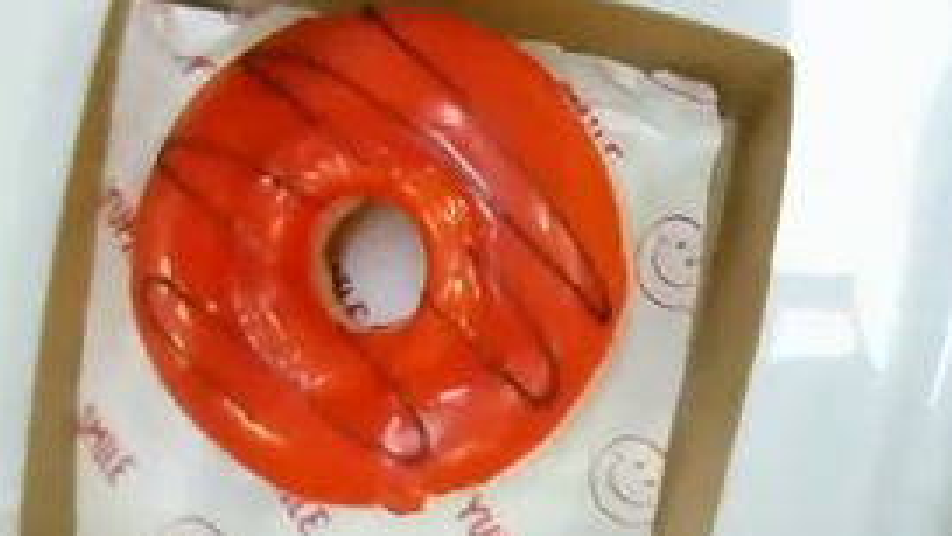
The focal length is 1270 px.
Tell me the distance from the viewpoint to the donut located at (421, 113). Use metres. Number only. 0.211
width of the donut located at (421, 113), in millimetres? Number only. 92
